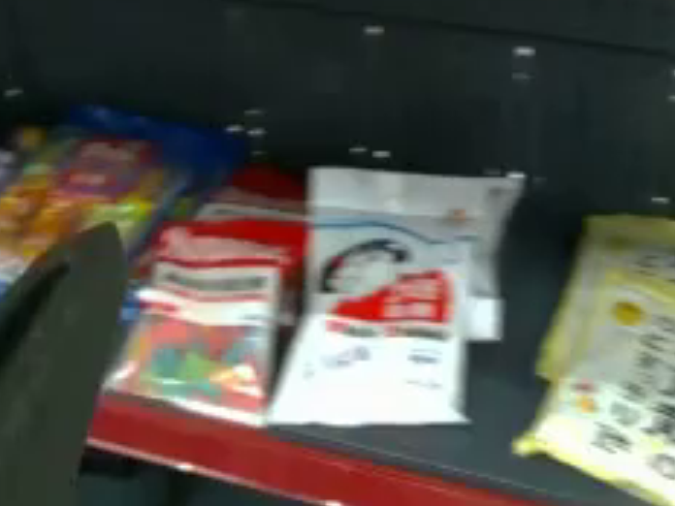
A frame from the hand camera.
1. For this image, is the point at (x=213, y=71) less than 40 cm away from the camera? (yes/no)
No
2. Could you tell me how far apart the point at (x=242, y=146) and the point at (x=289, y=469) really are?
Around 35.0 cm
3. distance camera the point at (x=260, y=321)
Around 72.3 cm
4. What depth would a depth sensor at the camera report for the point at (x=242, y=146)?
Around 92.3 cm
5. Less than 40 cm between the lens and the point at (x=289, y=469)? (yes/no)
No
